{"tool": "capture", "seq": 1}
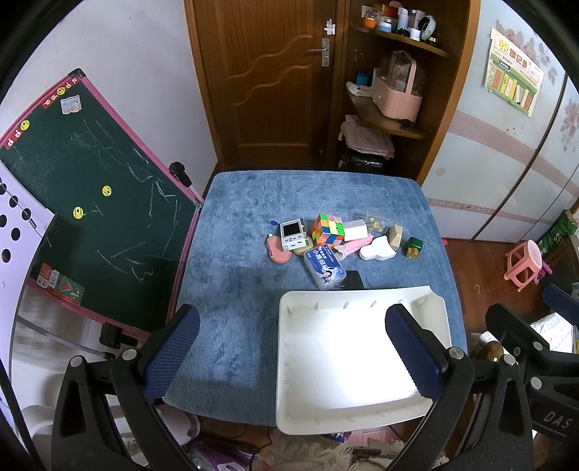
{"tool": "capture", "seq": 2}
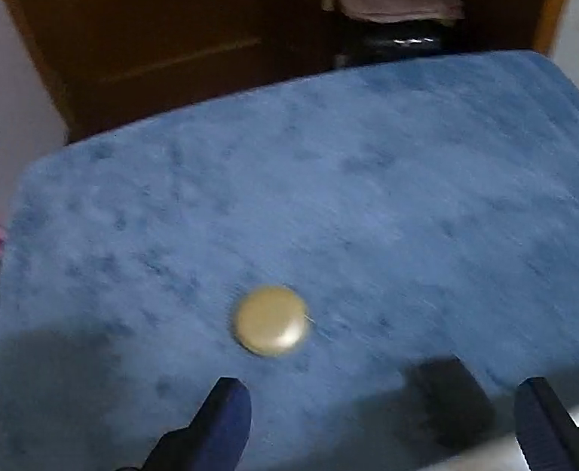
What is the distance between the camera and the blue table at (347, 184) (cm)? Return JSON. {"value_cm": 39.0}
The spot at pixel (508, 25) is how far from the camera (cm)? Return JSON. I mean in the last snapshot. {"value_cm": 76.3}
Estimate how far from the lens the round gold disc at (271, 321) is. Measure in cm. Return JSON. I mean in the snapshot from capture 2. {"value_cm": 31.4}
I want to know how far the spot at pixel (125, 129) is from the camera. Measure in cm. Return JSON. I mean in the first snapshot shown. {"value_cm": 43.1}
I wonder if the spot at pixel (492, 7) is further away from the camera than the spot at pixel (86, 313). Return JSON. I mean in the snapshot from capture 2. {"value": true}
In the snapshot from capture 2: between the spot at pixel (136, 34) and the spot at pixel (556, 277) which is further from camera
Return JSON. {"value": "spot at pixel (136, 34)"}
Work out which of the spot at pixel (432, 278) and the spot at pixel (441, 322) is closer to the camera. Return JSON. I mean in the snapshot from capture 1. {"value": "spot at pixel (441, 322)"}
